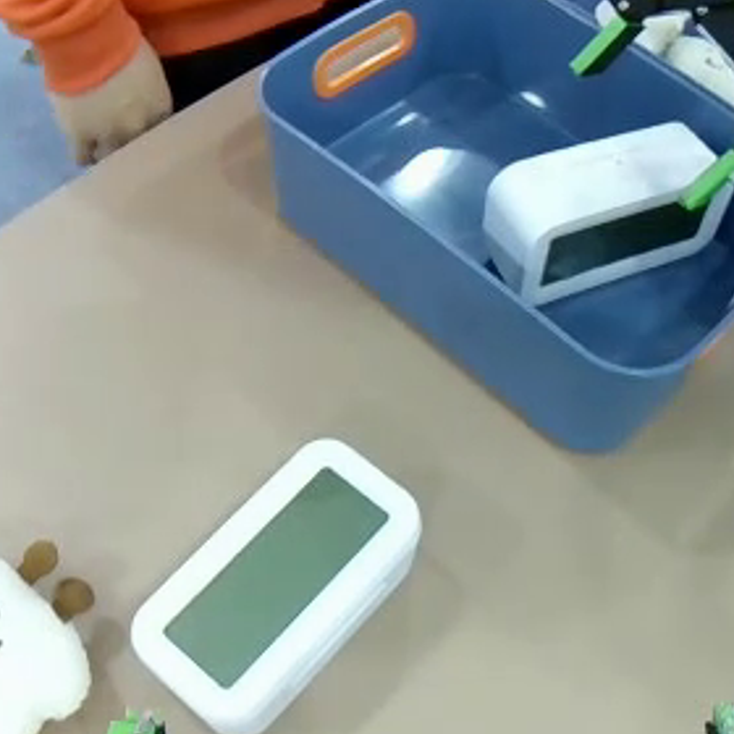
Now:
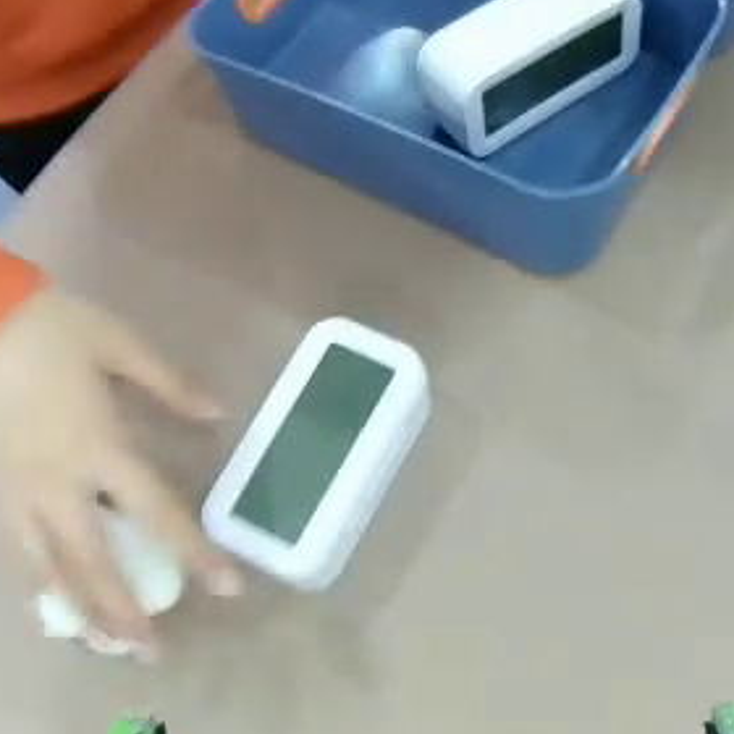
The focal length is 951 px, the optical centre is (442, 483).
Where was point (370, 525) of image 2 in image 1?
[316, 679]
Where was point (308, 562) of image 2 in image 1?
[238, 706]
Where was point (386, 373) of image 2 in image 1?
[380, 514]
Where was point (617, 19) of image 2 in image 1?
[705, 198]
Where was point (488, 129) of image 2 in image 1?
[545, 279]
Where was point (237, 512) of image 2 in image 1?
[171, 631]
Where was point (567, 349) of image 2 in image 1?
[573, 537]
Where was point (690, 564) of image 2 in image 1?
out of view
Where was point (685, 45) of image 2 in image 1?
out of view
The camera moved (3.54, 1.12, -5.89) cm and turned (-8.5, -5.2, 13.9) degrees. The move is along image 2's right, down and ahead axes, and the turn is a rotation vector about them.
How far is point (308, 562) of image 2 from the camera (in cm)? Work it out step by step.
In image 1: (238, 706)
Lens distortion: too large to triangulate
Depth: about 46.2 cm
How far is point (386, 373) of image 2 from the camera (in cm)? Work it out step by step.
In image 1: (380, 514)
Lens distortion: small
Without the rotation = (380, 514) rotated by (8.5, 5.2, -13.9) degrees = (458, 377)
Shift in x = 458 - 386 = 72 px
Pixels from centre = 458 - 442 = 16 px
Depth = (focal length * move right - pixels from centre * move ahead) / shift = (951 * 3.54 - 16 * (-5.89)) / 72 = (3366.54 - (-94.24)) / 72 = 3460.78 / 72 = 48.1 cm
